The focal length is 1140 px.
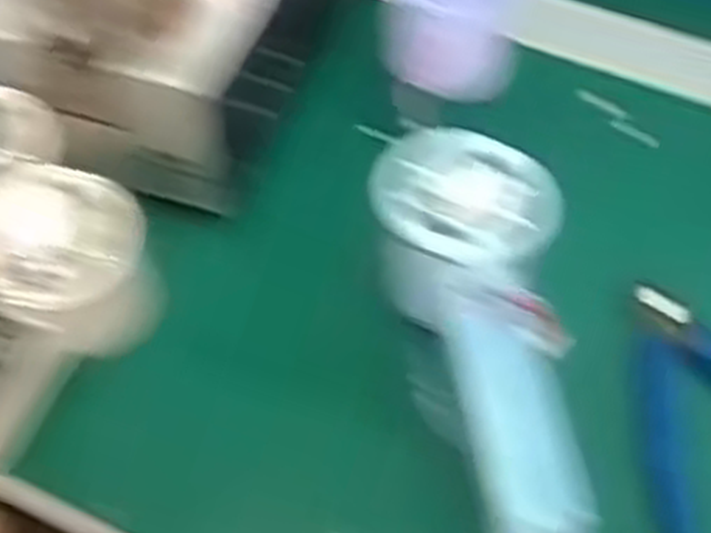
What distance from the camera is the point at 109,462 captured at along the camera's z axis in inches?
17.09

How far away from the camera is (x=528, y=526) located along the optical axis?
376mm

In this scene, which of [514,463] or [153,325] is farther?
[153,325]

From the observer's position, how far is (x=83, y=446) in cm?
43.2

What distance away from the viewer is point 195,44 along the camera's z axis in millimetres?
439

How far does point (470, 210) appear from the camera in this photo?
1.361 ft

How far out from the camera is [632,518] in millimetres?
421

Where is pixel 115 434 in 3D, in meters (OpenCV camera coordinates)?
(-0.092, 0.065, 0.439)

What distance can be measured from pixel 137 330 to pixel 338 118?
132 mm

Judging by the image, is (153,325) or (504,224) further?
(153,325)

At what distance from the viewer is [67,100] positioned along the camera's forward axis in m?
0.455

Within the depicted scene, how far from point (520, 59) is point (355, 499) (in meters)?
0.228

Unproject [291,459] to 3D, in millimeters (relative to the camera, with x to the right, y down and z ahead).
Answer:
(-25, 77, 455)

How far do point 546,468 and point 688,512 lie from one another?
72 millimetres

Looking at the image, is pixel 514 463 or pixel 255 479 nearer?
pixel 514 463

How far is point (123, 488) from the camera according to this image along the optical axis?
431 millimetres

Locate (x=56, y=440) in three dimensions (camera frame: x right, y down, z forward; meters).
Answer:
(-0.112, 0.065, 0.429)

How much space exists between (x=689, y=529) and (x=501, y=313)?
10.9 centimetres

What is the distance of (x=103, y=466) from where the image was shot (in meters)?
0.432
